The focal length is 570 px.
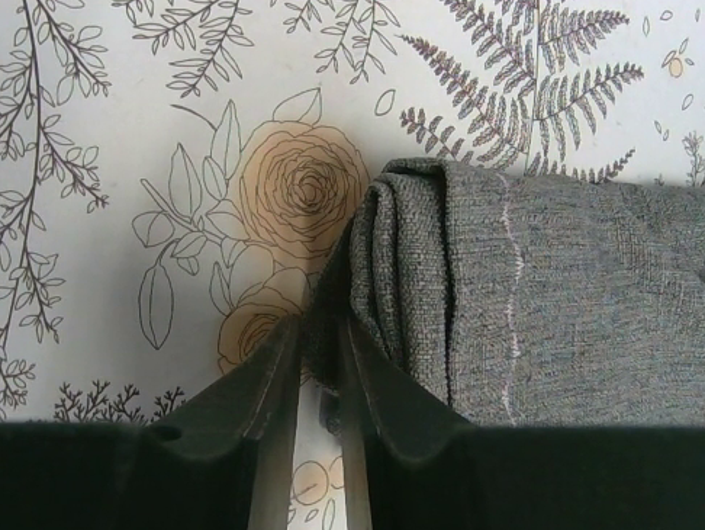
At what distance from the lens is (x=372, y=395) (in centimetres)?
9.1

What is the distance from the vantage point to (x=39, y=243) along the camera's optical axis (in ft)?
0.408

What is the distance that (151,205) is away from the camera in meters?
0.135

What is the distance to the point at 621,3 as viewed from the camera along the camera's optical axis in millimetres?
204

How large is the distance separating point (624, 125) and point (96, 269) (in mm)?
183

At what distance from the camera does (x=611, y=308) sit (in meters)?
0.167

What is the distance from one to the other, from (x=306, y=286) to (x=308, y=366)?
0.070 feet

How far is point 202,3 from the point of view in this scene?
13.7cm

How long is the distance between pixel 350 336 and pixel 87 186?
0.069 meters

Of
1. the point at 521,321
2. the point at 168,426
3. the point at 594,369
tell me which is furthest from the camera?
the point at 594,369

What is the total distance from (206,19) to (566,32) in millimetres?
122

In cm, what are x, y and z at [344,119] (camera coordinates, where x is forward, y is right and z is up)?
(15.7, -0.2, 4.0)

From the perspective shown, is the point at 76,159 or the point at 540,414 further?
the point at 540,414

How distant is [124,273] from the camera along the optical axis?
0.437ft

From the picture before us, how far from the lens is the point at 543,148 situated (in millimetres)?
191

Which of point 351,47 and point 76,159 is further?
point 351,47

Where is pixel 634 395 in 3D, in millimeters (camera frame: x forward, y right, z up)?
(175, 85, -39)

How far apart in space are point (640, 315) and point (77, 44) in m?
0.169

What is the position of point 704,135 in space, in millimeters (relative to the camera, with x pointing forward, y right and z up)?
(229, 139, 51)

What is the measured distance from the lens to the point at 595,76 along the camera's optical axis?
0.200 m

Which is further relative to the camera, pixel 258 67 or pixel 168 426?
pixel 258 67

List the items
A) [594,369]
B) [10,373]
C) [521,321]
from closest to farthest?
[10,373] → [521,321] → [594,369]

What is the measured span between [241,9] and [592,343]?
0.131 metres
